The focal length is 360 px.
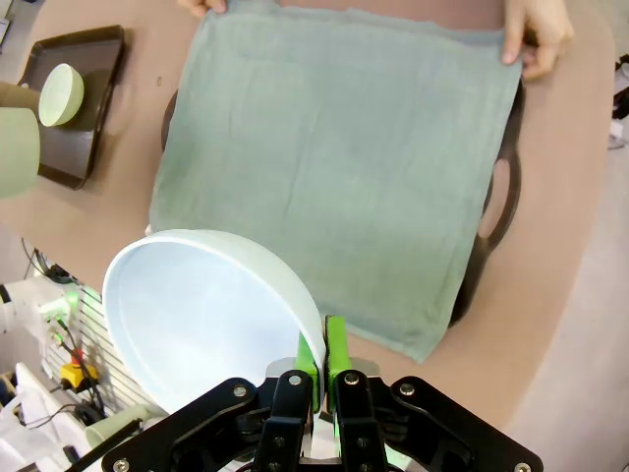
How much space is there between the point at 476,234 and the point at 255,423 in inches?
12.14

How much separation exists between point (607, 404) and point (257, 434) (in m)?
1.657

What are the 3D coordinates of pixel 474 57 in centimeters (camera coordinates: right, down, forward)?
(15.9, -19.1, 30.8)

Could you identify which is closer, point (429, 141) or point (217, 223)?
point (429, 141)

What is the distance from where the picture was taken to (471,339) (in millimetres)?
362

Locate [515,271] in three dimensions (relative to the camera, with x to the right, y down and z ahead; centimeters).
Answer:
(21.0, 3.0, 34.2)

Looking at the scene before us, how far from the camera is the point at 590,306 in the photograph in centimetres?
104.9

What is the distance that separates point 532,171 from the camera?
1.073ft

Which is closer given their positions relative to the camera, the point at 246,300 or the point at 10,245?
the point at 246,300

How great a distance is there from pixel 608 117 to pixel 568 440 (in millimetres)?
1461

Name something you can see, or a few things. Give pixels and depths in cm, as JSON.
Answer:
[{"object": "light blue bowl", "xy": [205, 315], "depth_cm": 15.7}]

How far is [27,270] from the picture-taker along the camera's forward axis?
80.9cm

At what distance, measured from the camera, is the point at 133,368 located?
6.00 inches

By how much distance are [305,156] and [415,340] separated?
0.775ft

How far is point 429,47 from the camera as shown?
0.321 m

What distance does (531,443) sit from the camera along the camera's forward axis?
1.141 meters

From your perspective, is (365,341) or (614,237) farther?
(614,237)

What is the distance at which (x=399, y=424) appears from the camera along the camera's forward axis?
9.7 cm
